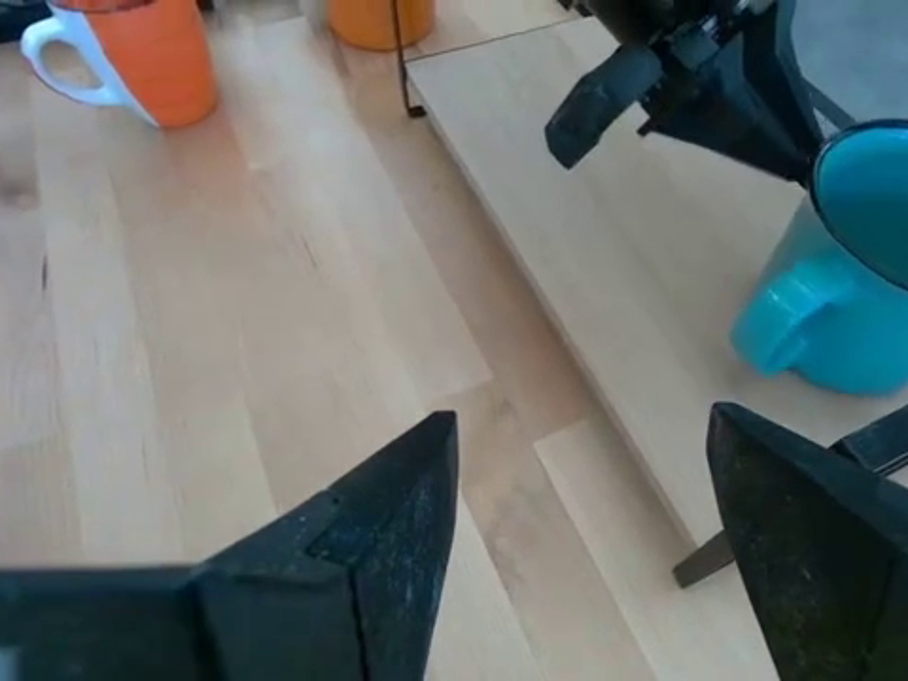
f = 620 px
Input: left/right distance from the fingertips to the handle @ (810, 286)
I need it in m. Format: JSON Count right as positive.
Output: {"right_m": 0.117}
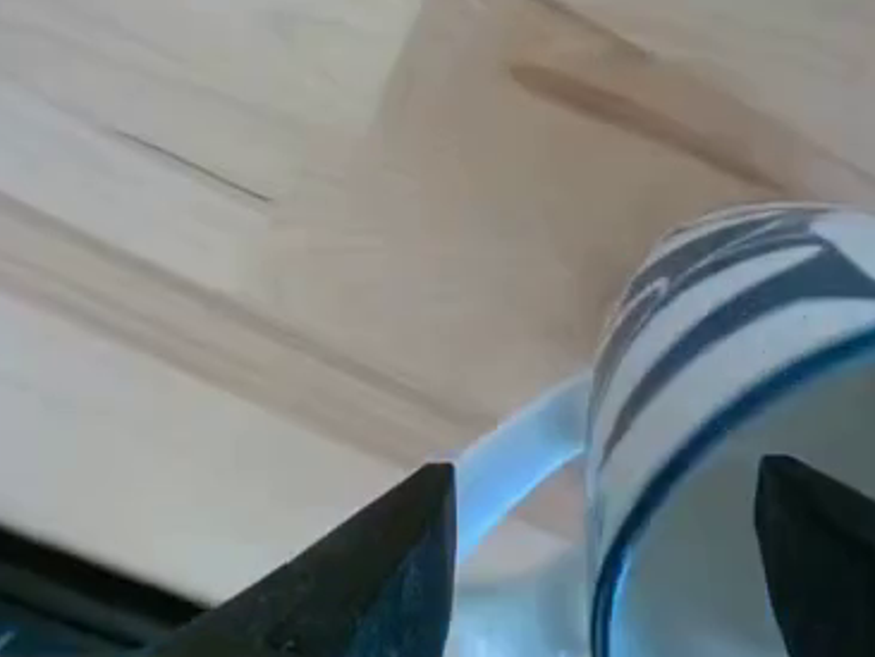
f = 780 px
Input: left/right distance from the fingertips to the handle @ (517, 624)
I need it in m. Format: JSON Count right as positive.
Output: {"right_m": -0.016}
